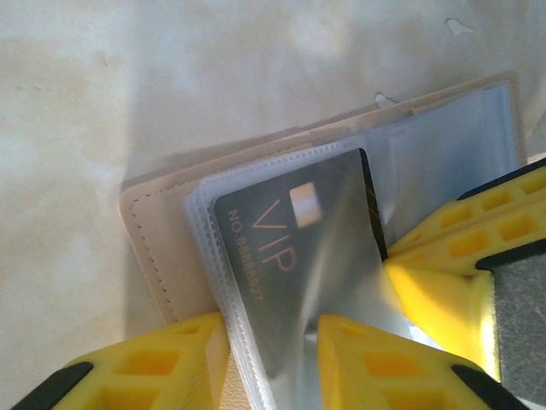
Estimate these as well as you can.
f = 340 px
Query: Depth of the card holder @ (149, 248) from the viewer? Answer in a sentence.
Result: Relative to the camera, the card holder @ (149, 248) sits at a depth of 0.088 m.
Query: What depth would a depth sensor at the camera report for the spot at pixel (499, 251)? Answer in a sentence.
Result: The spot at pixel (499, 251) sits 0.080 m from the camera.
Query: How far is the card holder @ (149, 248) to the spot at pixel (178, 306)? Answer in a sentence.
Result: Measured in 3D, the distance from the card holder @ (149, 248) to the spot at pixel (178, 306) is 0.018 m.
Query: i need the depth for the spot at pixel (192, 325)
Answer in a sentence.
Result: From the viewpoint of this photo, the spot at pixel (192, 325) is 0.082 m away.
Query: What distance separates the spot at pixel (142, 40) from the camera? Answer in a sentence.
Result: The spot at pixel (142, 40) lies at roughly 0.085 m from the camera.
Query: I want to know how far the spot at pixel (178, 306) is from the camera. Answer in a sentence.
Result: The estimated depth of the spot at pixel (178, 306) from the camera is 0.091 m.
